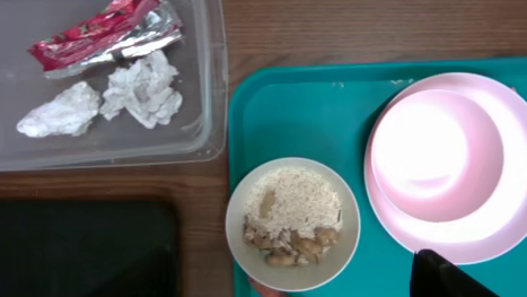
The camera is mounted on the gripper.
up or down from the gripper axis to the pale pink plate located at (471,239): down
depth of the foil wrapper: 13 inches
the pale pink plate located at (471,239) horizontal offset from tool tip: 7 inches right
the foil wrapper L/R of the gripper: left
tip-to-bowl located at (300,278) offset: 0 inches right, 8 inches down, 7 inches forward
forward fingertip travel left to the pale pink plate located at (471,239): 8 inches
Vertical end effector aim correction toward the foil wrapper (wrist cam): up
